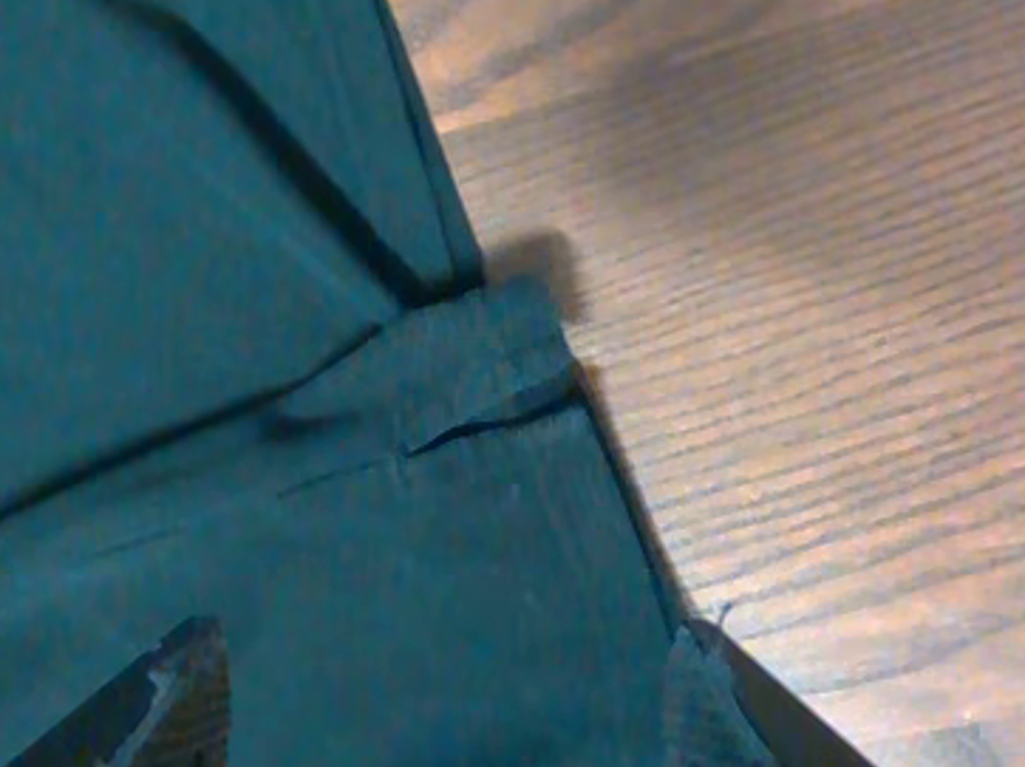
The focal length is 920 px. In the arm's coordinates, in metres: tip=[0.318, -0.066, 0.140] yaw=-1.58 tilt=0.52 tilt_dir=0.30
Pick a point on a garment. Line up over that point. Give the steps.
Garment: pixel (52, 372)
Where the gripper would land: (551, 526)
Gap right in the picture: about -0.146 m
Gap up in the picture: about 0.041 m
Picture right, in the arm's axes = (cos(yaw), sin(yaw)) = (cos(-1.58), sin(-1.58)) = (-0.009, -1.000)
Picture up, in the arm's axes = (-sin(yaw), cos(yaw)) = (1.000, -0.009)
Move = gap right * picture right + gap up * picture up = -0.146 * (-0.009, -1.000) + 0.041 * (1.000, -0.009) = (0.042, 0.146) m
Target = tip + move = (0.318, -0.066) + (0.042, 0.146) = (0.360, 0.080) m
Distance to move = sqrt(0.042^2 + 0.146^2) = 0.152 m
Lined up before the move (within 0.02 m)? 0.152 >= 0.02, so no
